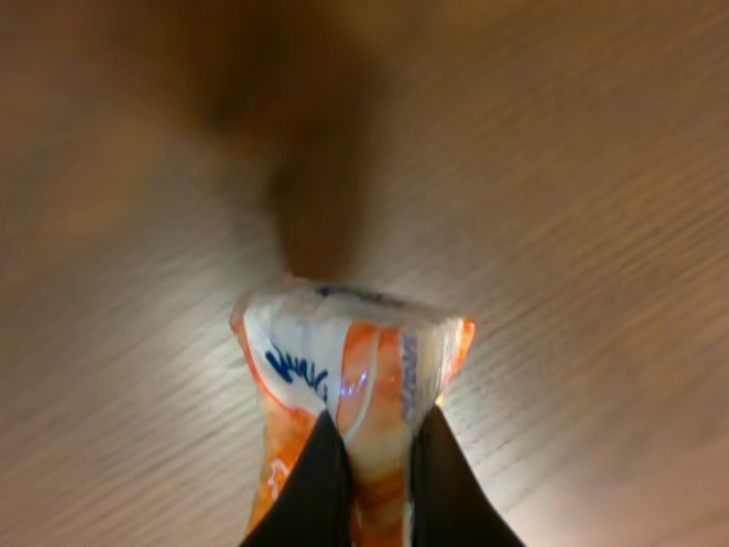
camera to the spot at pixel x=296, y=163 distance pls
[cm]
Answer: Approx. 12.6 cm.
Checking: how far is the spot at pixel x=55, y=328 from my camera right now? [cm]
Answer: Approx. 13.5 cm.
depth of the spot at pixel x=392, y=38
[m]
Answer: Approx. 0.117 m.
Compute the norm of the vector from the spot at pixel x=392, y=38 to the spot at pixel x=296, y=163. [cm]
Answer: Approx. 3.8 cm.
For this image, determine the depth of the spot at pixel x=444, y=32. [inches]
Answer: Approx. 4.6 in.
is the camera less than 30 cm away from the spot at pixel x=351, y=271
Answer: Yes.
